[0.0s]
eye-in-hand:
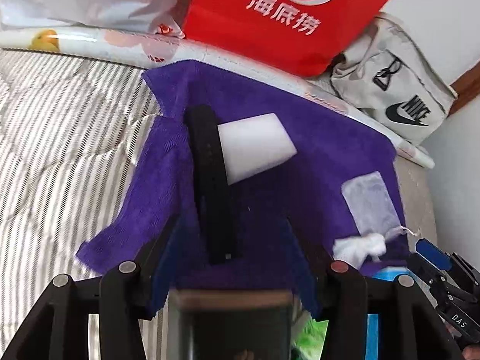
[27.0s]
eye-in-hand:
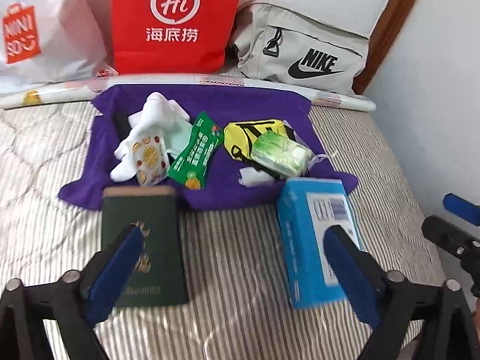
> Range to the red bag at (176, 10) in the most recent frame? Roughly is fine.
It's roughly 34 cm from the lens.
